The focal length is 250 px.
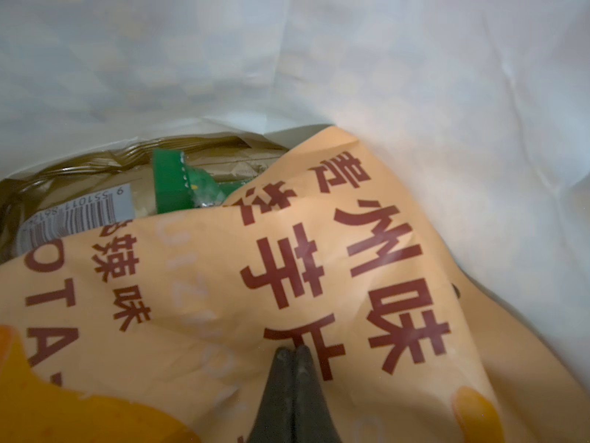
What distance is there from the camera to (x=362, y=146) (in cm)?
11.6

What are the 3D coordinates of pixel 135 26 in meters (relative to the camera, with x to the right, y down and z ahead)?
(-0.048, -0.055, 0.073)

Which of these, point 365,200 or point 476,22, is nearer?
point 476,22

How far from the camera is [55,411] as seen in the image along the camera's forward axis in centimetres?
7.7

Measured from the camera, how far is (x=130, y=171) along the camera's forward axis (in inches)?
5.35

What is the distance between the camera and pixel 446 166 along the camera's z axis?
0.098 m

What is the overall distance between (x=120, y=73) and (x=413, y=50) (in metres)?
0.101

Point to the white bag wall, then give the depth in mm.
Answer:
[437,114], 87 mm

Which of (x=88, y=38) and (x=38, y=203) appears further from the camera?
(x=38, y=203)

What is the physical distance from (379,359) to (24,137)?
6.68 inches

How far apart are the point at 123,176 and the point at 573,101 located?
0.176 metres

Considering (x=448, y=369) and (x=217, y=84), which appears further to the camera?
(x=217, y=84)

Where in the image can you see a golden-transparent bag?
(73, 184)

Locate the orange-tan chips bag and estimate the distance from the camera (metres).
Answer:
[208, 287], 0.088 metres

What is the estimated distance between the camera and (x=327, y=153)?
0.108 meters

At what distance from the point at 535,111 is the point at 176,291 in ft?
0.394

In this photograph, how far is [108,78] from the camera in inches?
3.60

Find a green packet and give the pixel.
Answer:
[173,180]

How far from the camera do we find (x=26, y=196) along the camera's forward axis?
0.128m

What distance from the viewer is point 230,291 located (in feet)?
0.288

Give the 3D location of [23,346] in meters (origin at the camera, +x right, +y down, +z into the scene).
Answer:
(-0.090, 0.039, 0.080)
